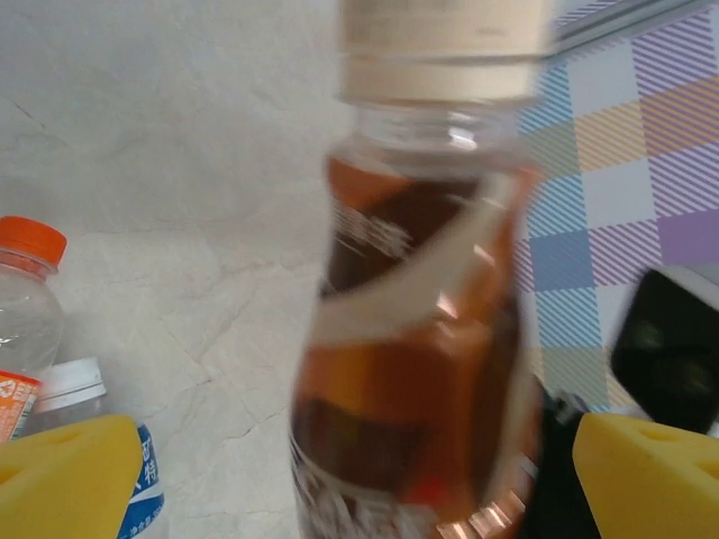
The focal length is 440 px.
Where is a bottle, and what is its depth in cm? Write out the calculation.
Pixel: (30, 246)
Edge pixels: (33, 220), (33, 404)
Size in the image = 404 - 220 = 184 px
Actual size ≈ 8.5 cm
Distance = focal length * actual size / size in the image = 440 * 8.5 / 184 = 20.3 cm
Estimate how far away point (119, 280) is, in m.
0.276
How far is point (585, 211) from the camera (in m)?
0.669
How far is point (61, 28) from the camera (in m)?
0.266
